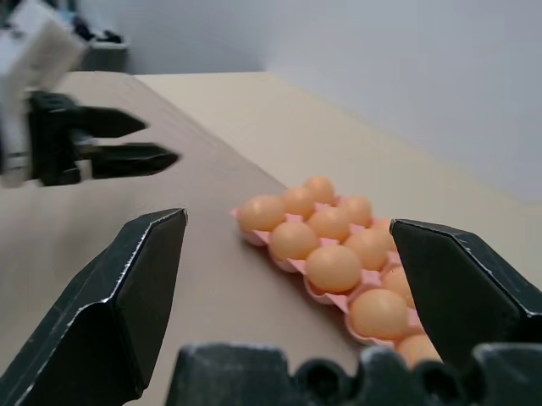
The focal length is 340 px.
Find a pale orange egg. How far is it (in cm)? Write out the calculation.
Location: (292, 240)
Edges: (269, 241), (318, 241)
Span in the image = 318 - 269 = 49 px
Physical span ≈ 4.4 cm
Distance = focal length · physical span / span in the image = 340 · 4.4 / 49 = 30.5 cm
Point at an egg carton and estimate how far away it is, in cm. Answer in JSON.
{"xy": [371, 278], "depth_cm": 27.9}
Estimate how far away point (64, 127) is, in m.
0.224
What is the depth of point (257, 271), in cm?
31.0
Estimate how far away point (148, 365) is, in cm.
7.0
